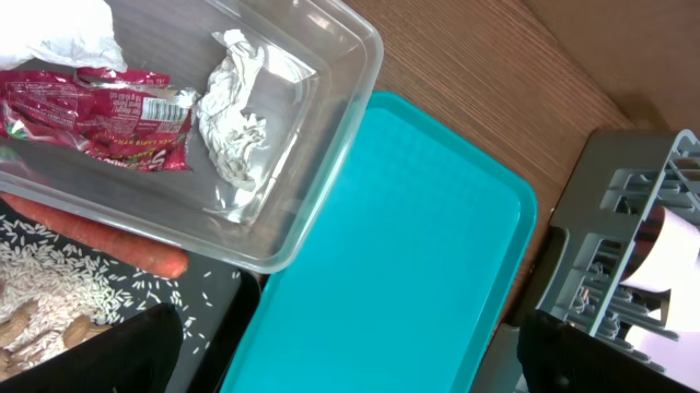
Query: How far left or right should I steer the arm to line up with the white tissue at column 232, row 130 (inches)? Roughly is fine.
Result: 4 inches to the left
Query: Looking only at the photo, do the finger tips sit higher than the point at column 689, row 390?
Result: yes
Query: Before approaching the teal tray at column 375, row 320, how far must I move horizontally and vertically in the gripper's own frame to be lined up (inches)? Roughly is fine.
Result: 1 inch to the right, 9 inches down
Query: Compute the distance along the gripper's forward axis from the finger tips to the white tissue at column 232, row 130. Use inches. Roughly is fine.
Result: 8 inches
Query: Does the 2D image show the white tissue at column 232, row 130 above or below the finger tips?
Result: above
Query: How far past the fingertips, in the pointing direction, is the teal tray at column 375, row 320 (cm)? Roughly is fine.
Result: 22 centimeters
